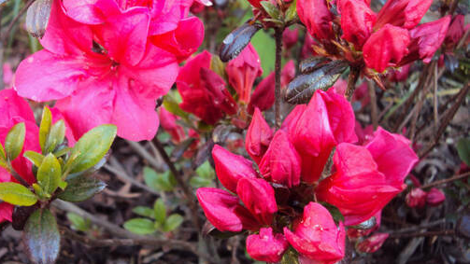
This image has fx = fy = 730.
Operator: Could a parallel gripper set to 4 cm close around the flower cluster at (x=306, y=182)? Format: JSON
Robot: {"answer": false}
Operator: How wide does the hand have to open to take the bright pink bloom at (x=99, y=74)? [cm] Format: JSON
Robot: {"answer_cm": 6.5}
